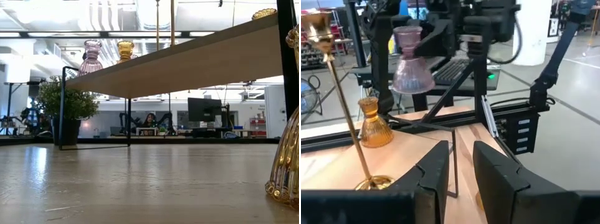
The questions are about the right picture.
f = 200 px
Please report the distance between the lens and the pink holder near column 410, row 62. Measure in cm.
30.3 cm
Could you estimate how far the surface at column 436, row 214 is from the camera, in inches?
2.4 in
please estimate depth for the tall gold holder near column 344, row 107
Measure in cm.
23.2 cm
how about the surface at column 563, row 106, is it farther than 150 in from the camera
no
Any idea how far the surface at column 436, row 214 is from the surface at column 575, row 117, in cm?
292.9 cm
